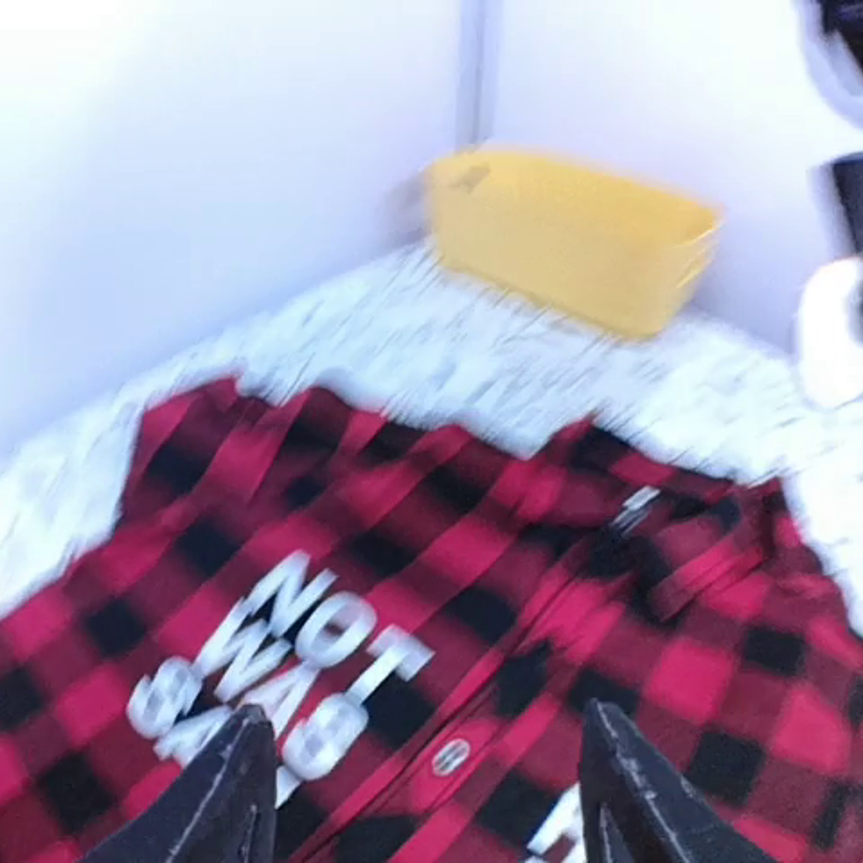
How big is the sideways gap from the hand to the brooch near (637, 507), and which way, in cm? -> 14 centimeters right
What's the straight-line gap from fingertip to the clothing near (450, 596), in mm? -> 246 millimeters
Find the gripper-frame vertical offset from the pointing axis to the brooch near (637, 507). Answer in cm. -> 13 centimeters down
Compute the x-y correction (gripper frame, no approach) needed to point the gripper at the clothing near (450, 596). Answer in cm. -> 1 centimeter right / 14 centimeters down
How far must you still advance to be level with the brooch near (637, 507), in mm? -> 269 millimeters
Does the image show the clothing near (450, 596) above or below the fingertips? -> above
